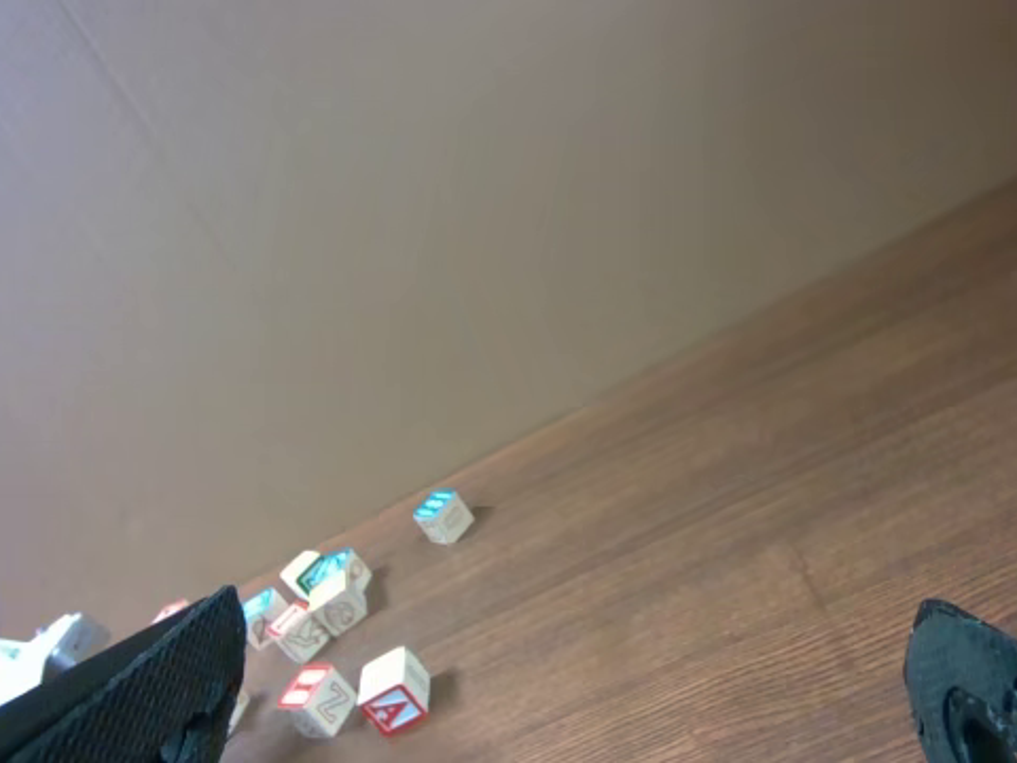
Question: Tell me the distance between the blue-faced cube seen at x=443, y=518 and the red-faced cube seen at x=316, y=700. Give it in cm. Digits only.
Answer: 16.3

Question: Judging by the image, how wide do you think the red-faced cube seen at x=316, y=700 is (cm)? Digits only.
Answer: 3.6

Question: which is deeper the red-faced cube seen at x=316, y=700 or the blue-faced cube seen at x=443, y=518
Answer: blue-faced cube

